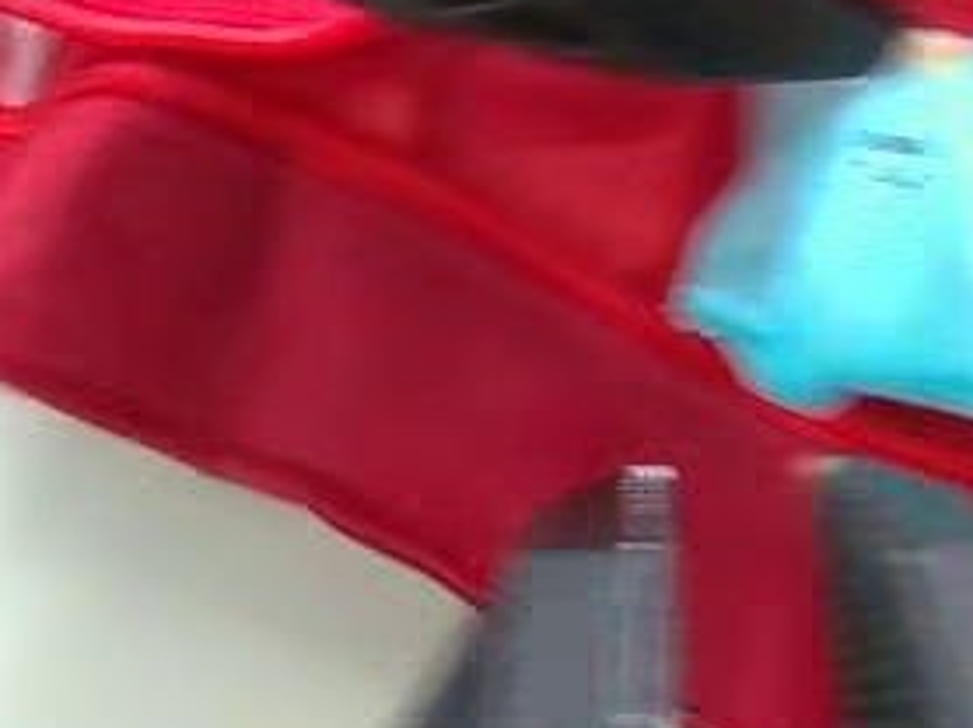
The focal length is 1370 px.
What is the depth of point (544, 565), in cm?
7.7
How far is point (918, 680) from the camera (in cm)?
6.8
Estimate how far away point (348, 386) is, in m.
0.156
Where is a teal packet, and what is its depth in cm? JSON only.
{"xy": [908, 246], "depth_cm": 12.3}
